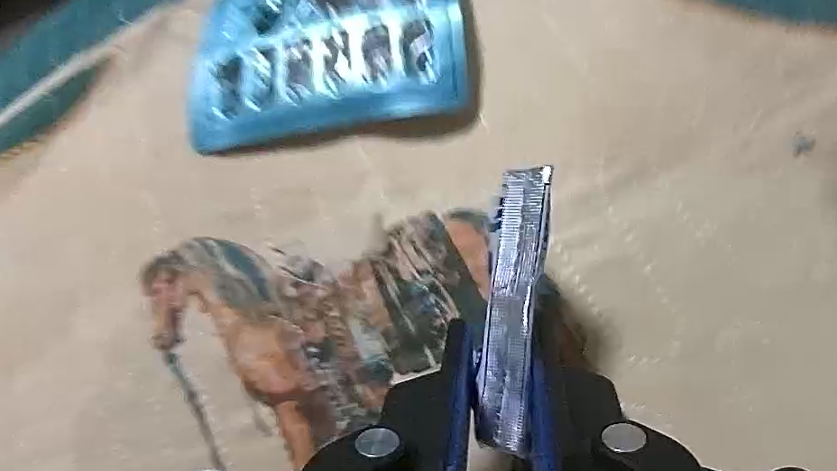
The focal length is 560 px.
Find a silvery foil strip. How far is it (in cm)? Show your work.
Position in the image: (519, 226)
Opposite edges: (499, 448), (525, 169)
Span in the image = √((525 - 499)² + (448 - 169)²) = 280 px
Real span ≈ 5.9 cm
Distance from the camera = focal length × real span / span in the image = 560 × 5.9 / 280 = 11.8 cm
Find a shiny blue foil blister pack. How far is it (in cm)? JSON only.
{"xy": [364, 42], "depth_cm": 17.1}
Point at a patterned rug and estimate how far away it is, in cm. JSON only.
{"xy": [805, 254], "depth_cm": 15.0}
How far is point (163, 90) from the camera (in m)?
0.175
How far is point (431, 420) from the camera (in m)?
0.085
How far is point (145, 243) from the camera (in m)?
0.156
